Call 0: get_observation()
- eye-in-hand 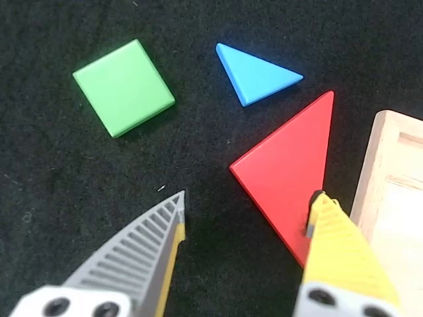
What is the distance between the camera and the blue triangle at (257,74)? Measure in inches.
about 6.0 in
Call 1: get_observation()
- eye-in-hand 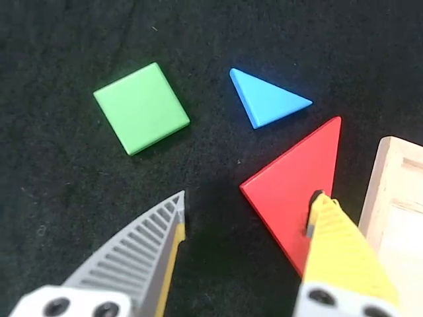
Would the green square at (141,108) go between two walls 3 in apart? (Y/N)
Y
